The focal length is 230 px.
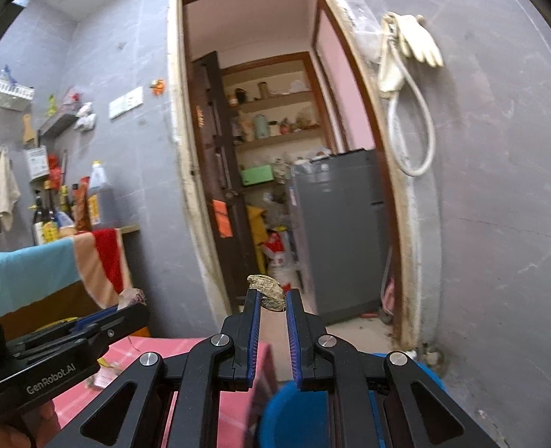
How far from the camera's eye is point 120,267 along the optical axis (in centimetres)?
59.7

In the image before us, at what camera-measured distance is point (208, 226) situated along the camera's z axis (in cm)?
79.6

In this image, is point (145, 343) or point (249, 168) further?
point (249, 168)

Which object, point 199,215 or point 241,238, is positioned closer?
point 199,215

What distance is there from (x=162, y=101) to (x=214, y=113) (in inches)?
35.29

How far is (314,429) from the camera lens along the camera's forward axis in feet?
1.051

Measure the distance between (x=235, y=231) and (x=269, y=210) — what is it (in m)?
0.319

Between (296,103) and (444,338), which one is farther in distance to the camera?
(296,103)

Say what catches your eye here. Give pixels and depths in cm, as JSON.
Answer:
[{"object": "grey appliance", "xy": [336, 229], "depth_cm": 109.8}, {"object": "blue bucket", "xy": [294, 425], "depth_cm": 28.9}, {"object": "draped striped towel", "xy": [97, 262], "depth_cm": 51.0}, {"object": "open doorway", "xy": [272, 171], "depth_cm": 185.7}]

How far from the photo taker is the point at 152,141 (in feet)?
2.370

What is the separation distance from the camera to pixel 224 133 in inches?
60.71

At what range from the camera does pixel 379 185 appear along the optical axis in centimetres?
108.2

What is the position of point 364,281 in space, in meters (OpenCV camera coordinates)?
(0.466, 0.294, 1.123)

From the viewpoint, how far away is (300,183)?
1.076 meters

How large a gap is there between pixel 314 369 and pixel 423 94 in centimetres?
84.8

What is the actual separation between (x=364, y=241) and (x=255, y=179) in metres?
1.044

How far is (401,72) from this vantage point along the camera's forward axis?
51.6 centimetres

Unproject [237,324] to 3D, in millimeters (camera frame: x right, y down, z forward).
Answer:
(-16, 41, 89)
